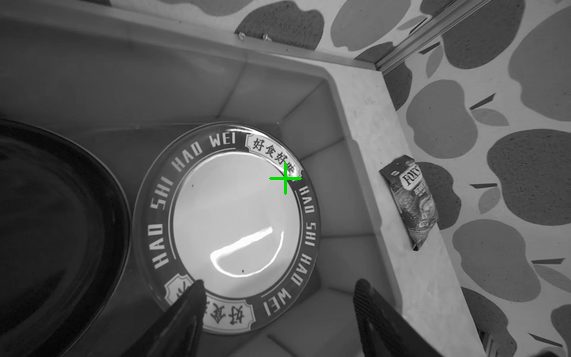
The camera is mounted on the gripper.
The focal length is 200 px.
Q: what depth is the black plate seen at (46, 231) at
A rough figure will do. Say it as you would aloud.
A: Thirteen centimetres
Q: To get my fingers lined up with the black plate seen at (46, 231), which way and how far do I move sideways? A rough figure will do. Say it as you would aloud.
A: Fifteen centimetres to the left
